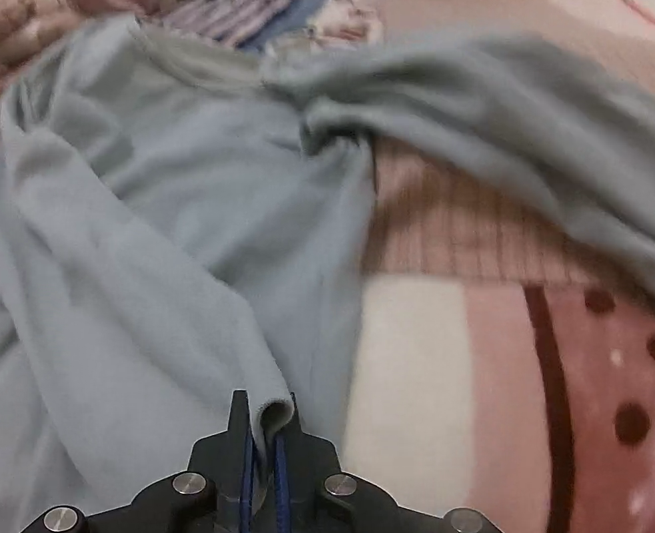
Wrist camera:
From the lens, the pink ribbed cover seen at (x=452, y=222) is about 19.1 centimeters away.
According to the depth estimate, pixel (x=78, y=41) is 30.5 centimeters from the camera.
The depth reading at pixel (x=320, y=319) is 15.6 centimeters.
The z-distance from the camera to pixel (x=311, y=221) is 18.9 centimeters.
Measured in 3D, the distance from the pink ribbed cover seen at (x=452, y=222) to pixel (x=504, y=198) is 2.9 centimeters.
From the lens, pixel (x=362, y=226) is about 18.1 centimeters away.
